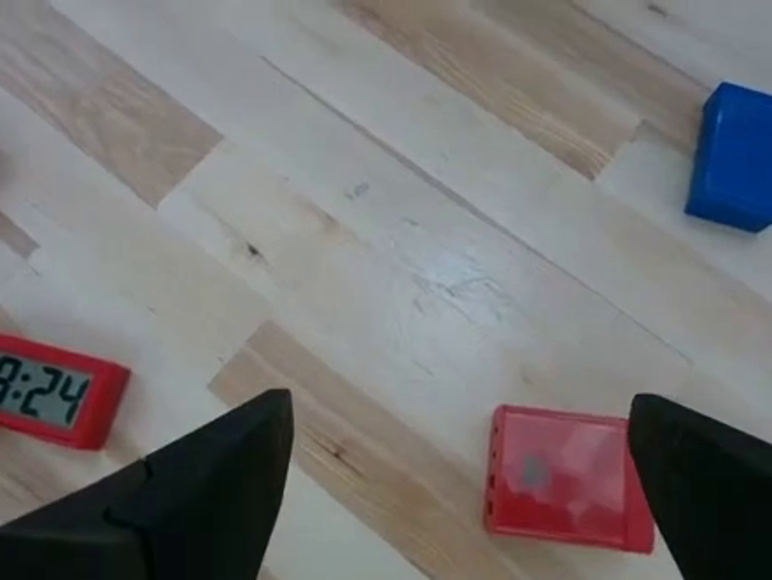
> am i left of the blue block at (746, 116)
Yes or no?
yes
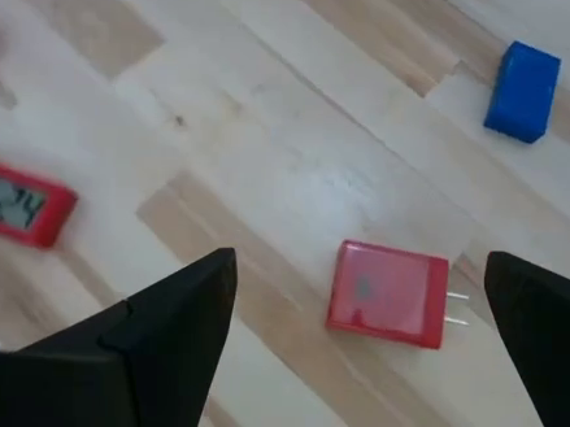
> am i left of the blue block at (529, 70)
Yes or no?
yes
